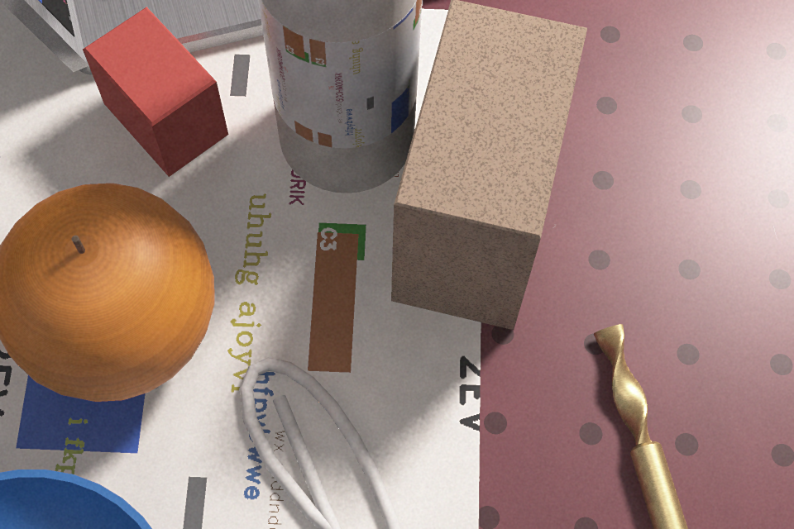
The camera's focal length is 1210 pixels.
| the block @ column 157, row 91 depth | 49.1 centimeters |
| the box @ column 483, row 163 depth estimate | 42.8 centimeters |
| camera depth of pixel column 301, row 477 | 47.5 centimeters |
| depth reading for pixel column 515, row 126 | 43.4 centimeters |
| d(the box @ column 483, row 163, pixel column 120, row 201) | 13.3 centimeters |
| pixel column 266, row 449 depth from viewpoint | 47.4 centimeters |
